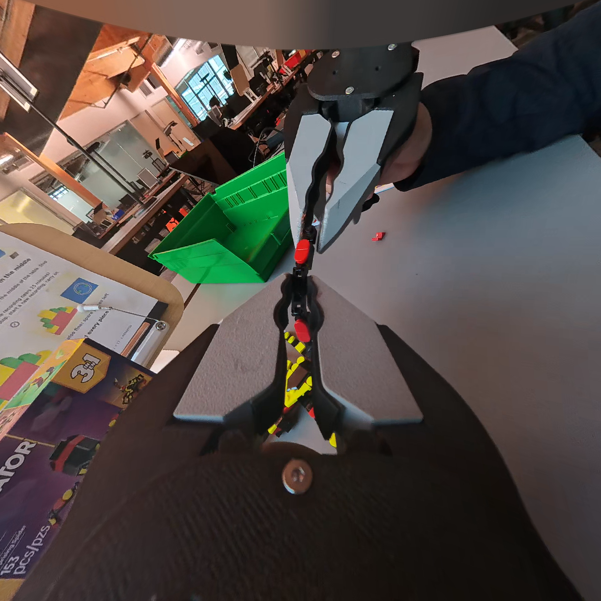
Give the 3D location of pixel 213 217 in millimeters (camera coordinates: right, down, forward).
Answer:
(-208, -198, 602)

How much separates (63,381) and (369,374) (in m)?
0.241

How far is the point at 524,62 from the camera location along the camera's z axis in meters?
0.226

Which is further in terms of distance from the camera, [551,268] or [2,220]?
[2,220]

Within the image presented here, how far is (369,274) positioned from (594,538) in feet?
0.716

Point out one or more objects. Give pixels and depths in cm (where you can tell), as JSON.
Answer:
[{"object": "black lego leg", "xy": [300, 292], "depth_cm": 14.2}, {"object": "whole green bin", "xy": [227, 240]}, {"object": "grey table", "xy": [471, 292], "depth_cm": 20.1}]

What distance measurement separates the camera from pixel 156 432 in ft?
0.200

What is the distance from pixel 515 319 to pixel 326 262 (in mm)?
208

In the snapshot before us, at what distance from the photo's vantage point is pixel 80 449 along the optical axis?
198 millimetres

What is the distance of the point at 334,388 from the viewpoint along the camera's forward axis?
0.234 feet

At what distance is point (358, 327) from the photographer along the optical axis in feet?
0.308

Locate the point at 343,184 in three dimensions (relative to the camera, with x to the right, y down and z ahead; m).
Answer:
(0.027, -0.071, 0.156)

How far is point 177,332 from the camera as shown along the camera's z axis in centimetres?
45.8

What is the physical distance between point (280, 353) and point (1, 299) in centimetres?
37.1

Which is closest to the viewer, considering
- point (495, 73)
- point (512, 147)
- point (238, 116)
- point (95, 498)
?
point (95, 498)

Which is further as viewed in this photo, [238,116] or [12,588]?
[238,116]

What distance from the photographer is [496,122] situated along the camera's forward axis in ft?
0.790

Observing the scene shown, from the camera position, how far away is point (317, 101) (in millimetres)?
182
